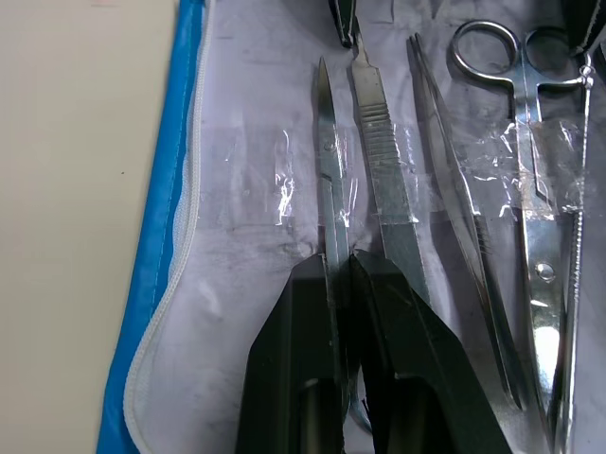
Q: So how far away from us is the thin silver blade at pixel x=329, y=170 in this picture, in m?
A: around 0.112 metres
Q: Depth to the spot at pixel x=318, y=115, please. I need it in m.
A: around 0.119 metres
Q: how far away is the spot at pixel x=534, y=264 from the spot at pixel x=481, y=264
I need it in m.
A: around 0.013 metres
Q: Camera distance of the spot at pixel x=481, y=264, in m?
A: around 0.098 metres
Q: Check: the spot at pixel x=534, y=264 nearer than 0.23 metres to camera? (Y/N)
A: Y
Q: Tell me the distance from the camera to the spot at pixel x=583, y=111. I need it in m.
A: around 0.114 metres
